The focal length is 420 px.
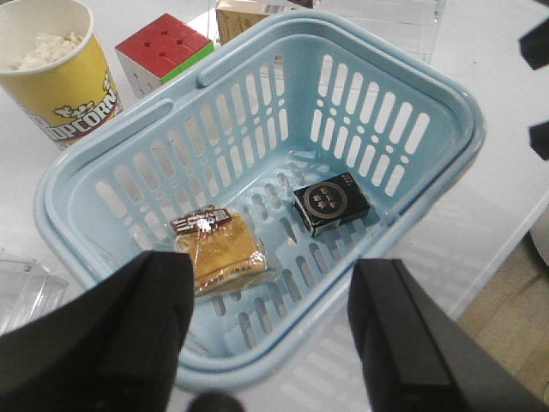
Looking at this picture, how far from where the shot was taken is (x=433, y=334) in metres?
0.08

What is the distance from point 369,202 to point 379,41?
0.627 ft

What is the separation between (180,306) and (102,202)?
0.952 ft

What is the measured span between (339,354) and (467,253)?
0.19 m

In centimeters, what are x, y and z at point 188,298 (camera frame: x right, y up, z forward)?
(-2.2, -2.8, 10.8)

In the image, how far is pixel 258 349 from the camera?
0.25 m

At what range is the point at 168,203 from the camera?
43.4 centimetres

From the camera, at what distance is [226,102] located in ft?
1.34

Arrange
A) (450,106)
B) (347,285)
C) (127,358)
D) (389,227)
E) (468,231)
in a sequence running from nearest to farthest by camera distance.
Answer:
1. (127,358)
2. (347,285)
3. (389,227)
4. (450,106)
5. (468,231)

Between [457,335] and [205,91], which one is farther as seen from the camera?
[205,91]

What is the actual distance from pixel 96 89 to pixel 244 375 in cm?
34.8

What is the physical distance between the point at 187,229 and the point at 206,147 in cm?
8.5

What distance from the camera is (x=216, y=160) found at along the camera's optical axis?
0.45m

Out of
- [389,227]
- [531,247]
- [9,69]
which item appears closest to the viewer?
[389,227]

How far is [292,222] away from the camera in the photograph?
492 millimetres

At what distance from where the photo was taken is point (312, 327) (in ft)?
0.84

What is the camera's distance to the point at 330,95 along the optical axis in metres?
0.45

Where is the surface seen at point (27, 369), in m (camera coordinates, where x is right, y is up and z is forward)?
(-0.038, -0.028, 0.066)

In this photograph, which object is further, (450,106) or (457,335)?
(450,106)

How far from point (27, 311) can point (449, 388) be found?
1.617 ft

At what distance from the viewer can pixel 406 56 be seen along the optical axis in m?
0.37

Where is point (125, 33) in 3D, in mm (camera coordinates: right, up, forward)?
(-242, 247, 685)

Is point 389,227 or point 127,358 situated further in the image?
point 389,227
